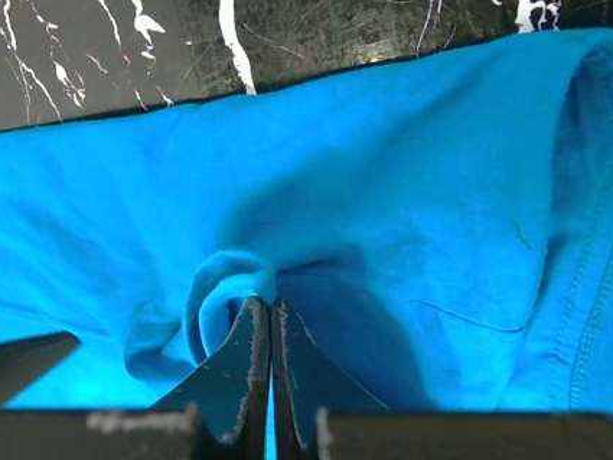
The point at (230, 346) and the point at (426, 81): which of them is farther from the lens?
point at (426, 81)
the camera and the point at (238, 354) more than 40mm apart? True or false?
True.
Quick one: depth of the point at (442, 58) in mm? Just the number.
148
Measured from the camera, is the point at (41, 201) farther than the point at (84, 16)? True or false?
True.
The point at (147, 294) is how far from the camera in mm? Just the number.
258
Judging from the image, how far is the point at (41, 201) from the point at (147, 294) in mm? Just the number.
72
